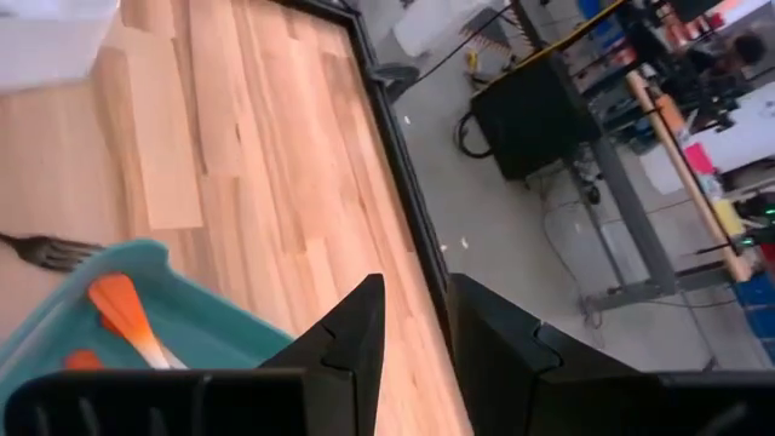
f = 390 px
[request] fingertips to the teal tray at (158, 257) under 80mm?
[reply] no
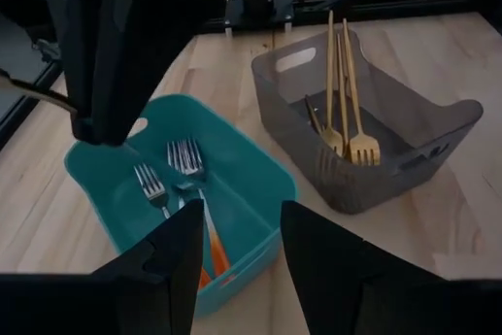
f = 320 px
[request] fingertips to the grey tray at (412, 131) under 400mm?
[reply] yes
